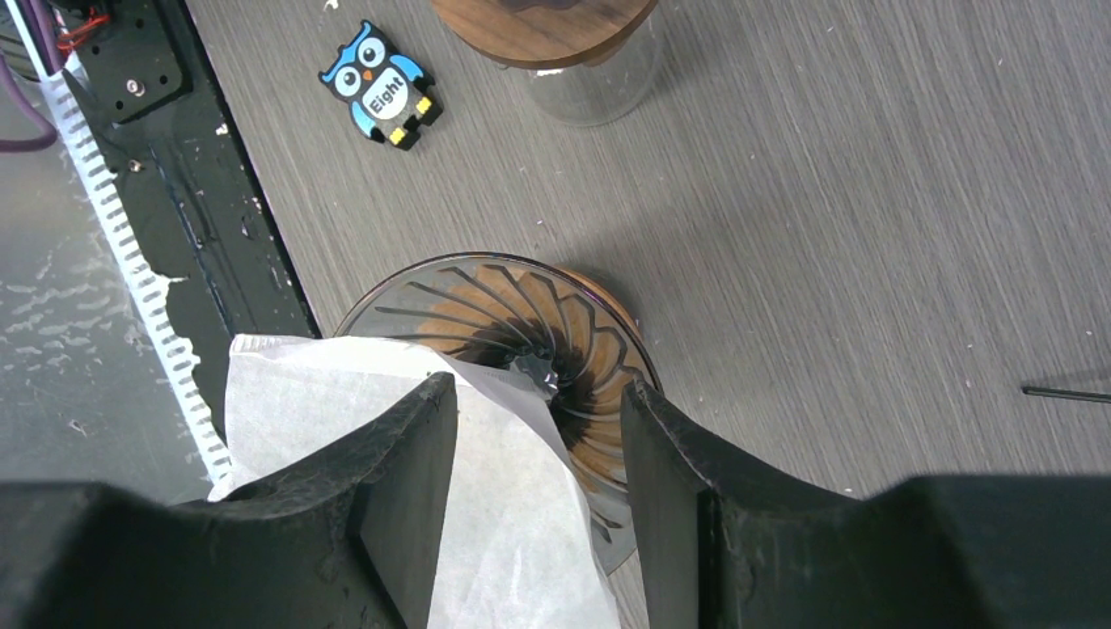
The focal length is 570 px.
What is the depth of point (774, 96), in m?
0.323
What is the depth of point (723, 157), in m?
0.332
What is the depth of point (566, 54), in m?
0.202
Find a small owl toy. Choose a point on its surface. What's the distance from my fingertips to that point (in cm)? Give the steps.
Where the fingertips would meet: at (537, 390), depth ≈ 14.9 cm
Small owl toy: at (376, 79), depth ≈ 34.6 cm
Ahead = object depth − fingertip depth = 34.6 − 14.9 = 19.7 cm
Right of the fingertips ≈ -10.3 cm
Down from the fingertips ≈ -16.7 cm
Distance = √(ahead² + right² + down²) = √(19.7² + (-10.3)² + (-16.7)²) = 27.8 cm
